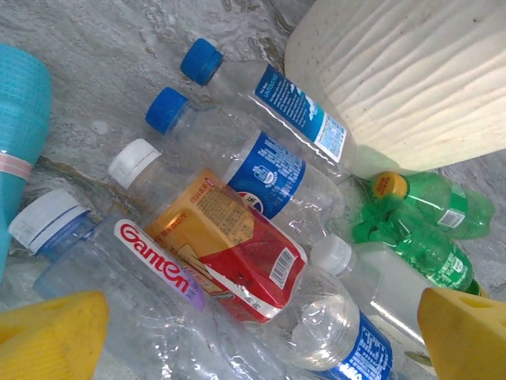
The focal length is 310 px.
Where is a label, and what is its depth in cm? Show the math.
Position in the image: (277, 91)
Edge pixels: (261, 78), (343, 146)
Size in pixels = sqrt((343 - 261)^2 + (146 - 78)^2) = 107 px
True size: about 8.8 cm
Depth = focal length * true size / size in pixels = 310 * 8.8 / 107 = 25.5 cm
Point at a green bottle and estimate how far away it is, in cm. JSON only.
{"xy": [461, 211], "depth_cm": 31.9}
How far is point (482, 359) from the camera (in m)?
0.07
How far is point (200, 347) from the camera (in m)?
0.16
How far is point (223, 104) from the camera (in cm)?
22.8
